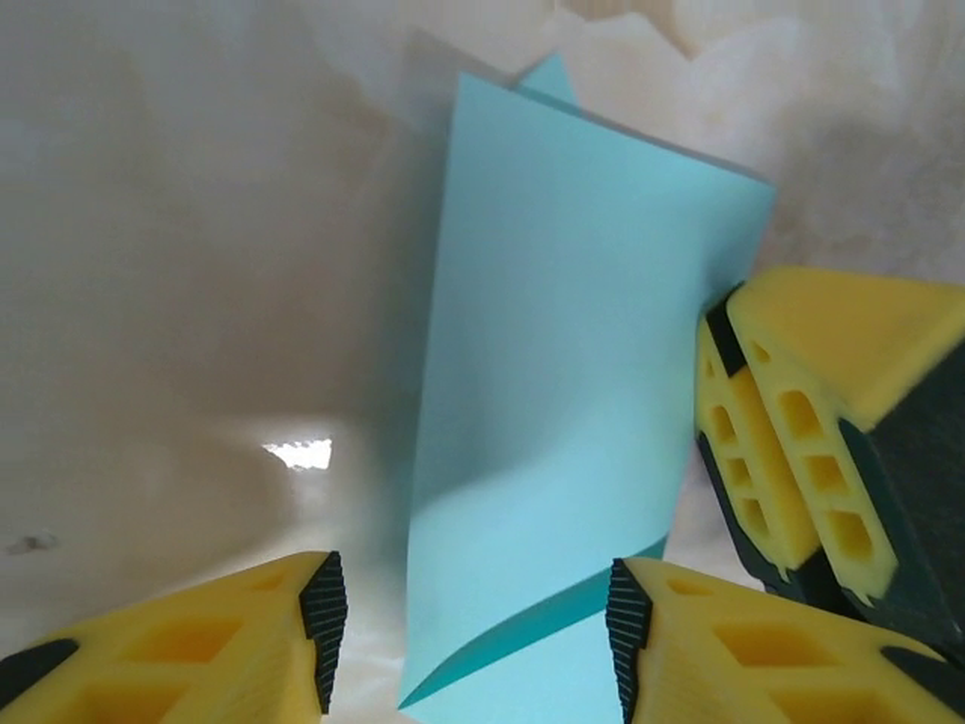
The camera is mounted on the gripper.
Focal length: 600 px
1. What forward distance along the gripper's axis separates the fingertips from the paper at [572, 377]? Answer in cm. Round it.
approx. 4 cm
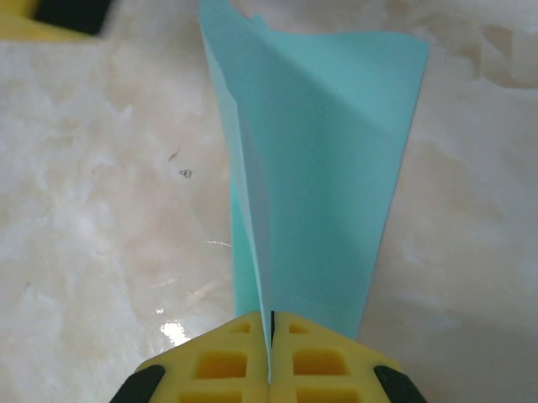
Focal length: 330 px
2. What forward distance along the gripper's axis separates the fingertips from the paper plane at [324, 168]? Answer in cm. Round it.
approx. 4 cm
